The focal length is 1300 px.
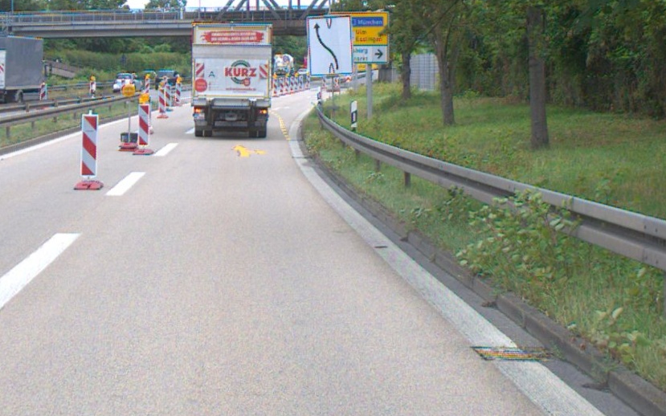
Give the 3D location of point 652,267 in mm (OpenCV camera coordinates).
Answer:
(2091, 362, 8689)

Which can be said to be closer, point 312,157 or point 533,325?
point 533,325

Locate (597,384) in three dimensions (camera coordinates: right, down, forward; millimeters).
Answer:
(1497, 946, 7564)

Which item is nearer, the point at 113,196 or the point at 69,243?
the point at 69,243

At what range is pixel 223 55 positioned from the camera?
1587 inches

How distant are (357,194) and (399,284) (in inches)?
397

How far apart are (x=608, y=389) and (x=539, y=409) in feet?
2.32

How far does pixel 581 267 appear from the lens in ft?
36.6

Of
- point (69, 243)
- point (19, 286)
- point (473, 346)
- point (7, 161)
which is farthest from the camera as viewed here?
point (7, 161)

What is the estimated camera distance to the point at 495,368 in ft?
26.3

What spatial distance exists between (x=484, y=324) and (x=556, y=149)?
57.6 ft

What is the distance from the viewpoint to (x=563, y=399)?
7.20 m

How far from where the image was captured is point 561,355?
8.42m

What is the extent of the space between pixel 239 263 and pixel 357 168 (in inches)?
480

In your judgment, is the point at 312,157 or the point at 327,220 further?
the point at 312,157

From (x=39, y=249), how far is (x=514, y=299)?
5821 millimetres

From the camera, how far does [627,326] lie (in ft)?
26.1

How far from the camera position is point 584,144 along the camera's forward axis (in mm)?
27959

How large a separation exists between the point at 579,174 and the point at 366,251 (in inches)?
275

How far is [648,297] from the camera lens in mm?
8987

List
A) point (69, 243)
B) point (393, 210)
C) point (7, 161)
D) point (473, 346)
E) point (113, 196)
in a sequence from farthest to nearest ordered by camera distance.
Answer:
point (7, 161), point (113, 196), point (393, 210), point (69, 243), point (473, 346)

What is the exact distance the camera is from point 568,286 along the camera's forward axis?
974cm

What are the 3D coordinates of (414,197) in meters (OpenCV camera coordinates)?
(1.12, -0.13, 17.95)
